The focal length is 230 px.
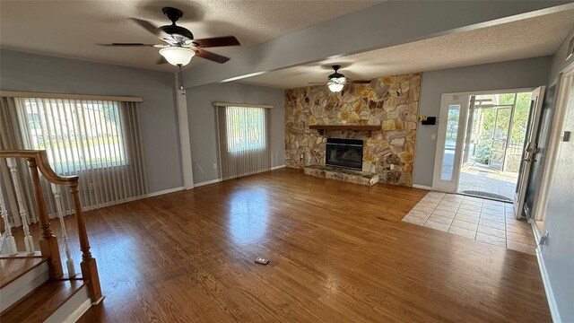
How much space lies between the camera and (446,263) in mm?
2461

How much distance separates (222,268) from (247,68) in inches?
102

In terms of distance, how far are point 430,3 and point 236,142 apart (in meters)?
4.92

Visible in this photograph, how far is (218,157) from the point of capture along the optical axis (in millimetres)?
5711

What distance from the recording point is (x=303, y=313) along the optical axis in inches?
72.4

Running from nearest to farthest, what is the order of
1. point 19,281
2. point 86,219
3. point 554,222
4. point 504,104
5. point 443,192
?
point 19,281, point 554,222, point 86,219, point 443,192, point 504,104

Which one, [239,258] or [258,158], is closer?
[239,258]

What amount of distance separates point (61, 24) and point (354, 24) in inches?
118

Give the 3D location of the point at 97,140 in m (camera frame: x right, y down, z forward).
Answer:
(-3.26, -0.36, 3.98)

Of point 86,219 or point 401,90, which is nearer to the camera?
point 86,219

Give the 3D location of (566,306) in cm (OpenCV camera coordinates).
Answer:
(192, 99, 159)

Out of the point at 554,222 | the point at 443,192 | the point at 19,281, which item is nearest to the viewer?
the point at 19,281

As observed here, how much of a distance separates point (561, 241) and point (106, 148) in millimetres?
5914

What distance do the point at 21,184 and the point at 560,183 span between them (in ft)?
21.5

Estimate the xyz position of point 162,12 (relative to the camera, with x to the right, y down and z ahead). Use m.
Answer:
(-1.16, -1.39, 2.16)

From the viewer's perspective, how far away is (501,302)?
6.33 ft

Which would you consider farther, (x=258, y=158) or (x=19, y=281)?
(x=258, y=158)

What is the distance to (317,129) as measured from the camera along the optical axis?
662 centimetres

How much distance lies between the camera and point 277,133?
7.21 metres

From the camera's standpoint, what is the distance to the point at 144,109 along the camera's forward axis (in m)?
4.46

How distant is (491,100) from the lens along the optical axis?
6.39 metres

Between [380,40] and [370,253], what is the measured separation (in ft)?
7.23

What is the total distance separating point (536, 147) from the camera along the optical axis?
3.38 meters
